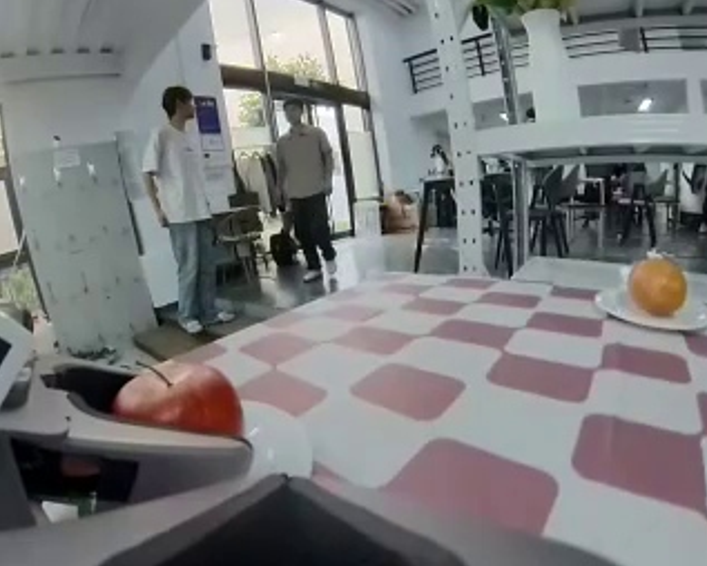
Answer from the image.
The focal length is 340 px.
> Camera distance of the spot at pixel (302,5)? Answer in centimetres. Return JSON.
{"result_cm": 444.7}
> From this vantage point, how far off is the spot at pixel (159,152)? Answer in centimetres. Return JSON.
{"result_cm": 198.1}
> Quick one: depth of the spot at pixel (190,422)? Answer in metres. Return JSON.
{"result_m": 0.144}
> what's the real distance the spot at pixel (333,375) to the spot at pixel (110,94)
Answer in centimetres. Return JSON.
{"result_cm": 369.0}
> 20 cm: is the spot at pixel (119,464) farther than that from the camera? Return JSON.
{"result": false}
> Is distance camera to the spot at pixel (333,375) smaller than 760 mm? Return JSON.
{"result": true}
